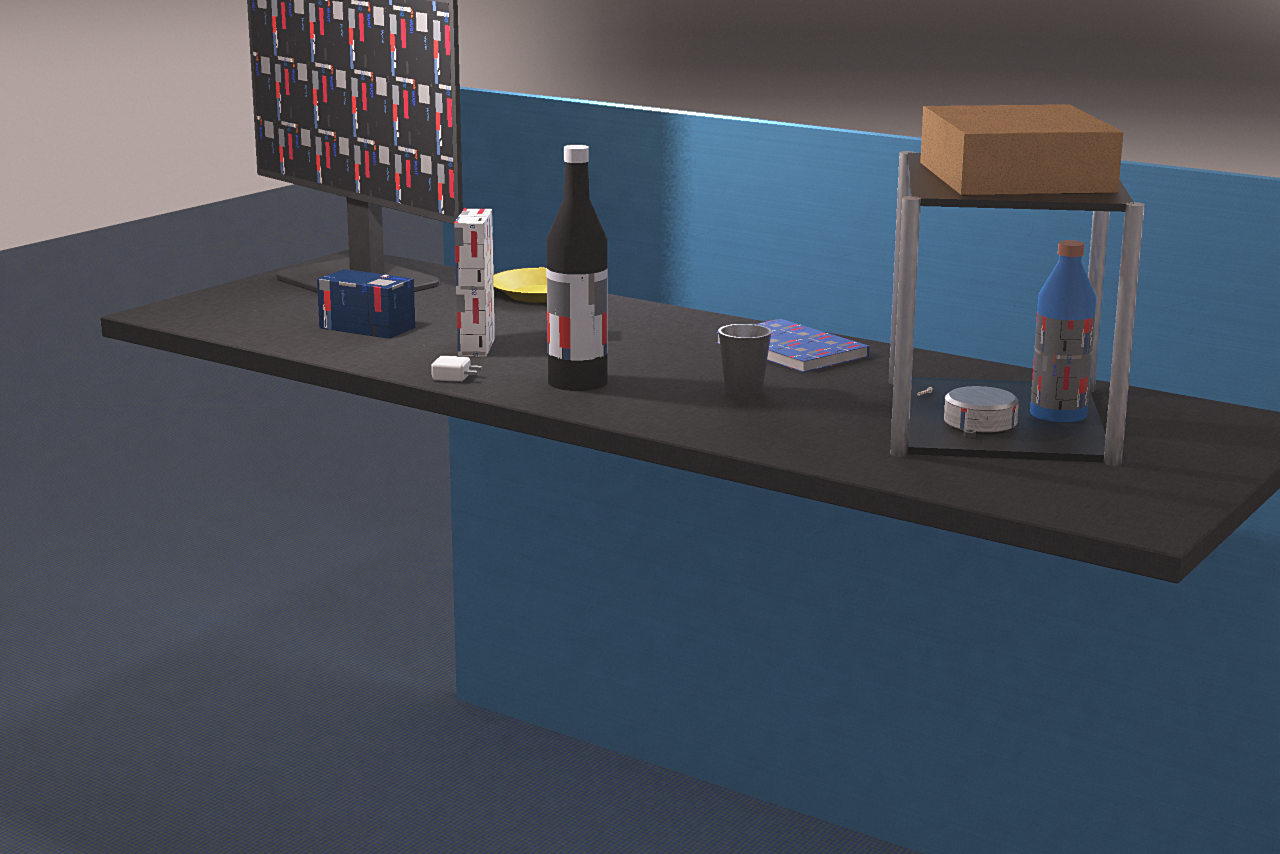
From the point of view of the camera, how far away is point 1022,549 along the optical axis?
287.1 cm

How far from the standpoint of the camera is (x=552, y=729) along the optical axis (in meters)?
3.518

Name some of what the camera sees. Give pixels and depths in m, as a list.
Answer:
- cup (744, 358): 2.366 m
- box (474, 282): 2.522 m

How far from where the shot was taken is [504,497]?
3.436 metres

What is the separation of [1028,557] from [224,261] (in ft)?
15.371

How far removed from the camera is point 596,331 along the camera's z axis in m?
2.396

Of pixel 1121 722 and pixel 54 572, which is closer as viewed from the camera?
pixel 1121 722

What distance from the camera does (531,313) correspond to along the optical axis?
276.6 cm

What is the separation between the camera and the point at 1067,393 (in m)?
2.261

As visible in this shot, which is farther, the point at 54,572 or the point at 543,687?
the point at 54,572

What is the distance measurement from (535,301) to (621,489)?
55.7 cm

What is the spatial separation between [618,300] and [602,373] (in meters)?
0.433

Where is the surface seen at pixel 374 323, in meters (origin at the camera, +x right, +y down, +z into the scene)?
(-0.365, -0.142, 2.639)

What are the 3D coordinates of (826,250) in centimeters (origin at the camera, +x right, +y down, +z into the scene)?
(28.4, -26.9, 292.8)

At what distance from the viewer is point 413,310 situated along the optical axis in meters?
2.678

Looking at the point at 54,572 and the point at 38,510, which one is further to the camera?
the point at 38,510

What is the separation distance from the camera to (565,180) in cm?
235.8

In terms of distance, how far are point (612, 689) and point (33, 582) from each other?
4.853 ft
